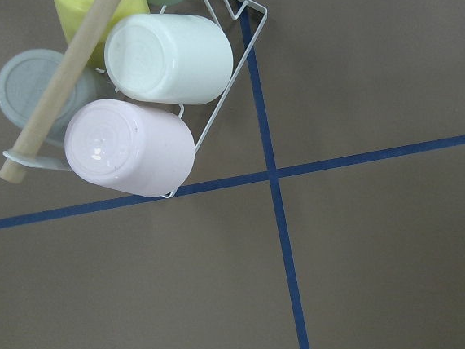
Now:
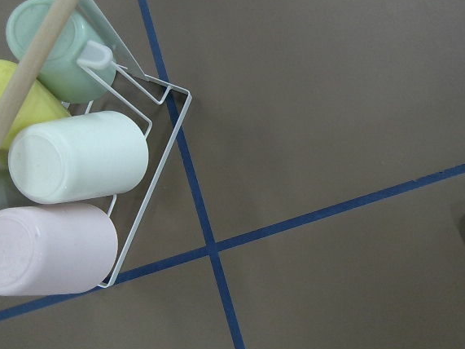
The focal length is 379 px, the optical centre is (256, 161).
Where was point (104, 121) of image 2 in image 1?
[199, 25]
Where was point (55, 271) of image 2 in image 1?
[148, 168]
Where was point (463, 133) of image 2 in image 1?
out of view
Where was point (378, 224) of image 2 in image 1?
[442, 171]
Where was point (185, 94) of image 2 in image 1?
[261, 12]
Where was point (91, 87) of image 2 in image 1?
out of view
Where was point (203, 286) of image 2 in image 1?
[260, 209]
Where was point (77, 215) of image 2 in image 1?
[165, 118]
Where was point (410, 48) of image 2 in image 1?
out of view
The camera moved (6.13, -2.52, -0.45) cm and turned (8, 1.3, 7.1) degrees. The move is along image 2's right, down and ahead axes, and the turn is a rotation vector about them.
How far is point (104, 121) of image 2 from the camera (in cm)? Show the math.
Same point in image 1: (199, 25)
Lens distortion: small
Without the rotation = (199, 25) rotated by (-8, -1.3, -7.1) degrees = (180, 90)
Parallax in x = 180 - 104 = 76 px
Pixels from centre = 180 - 256 = -76 px
Depth = (focal length · move right - pixels from centre · move ahead) / parallax = (379 · 6.13 - (-76) · (-0.45)) / 76 = (2323.27 - 34.2) / 76 = 2289.07 / 76 = 30.1 cm
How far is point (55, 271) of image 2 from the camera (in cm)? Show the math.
Same point in image 1: (148, 168)
Lens distortion: small
Without the rotation = (148, 168) rotated by (-8, -1.3, -7.1) degrees = (142, 236)
Parallax in x = 142 - 55 = 87 px
Pixels from centre = 142 - 256 = -114 px
Depth = (focal length · move right - pixels from centre · move ahead) / parallax = (379 · 6.13 - (-114) · (-0.45)) / 87 = (2323.27 - 51.3) / 87 = 2271.97 / 87 = 26.1 cm
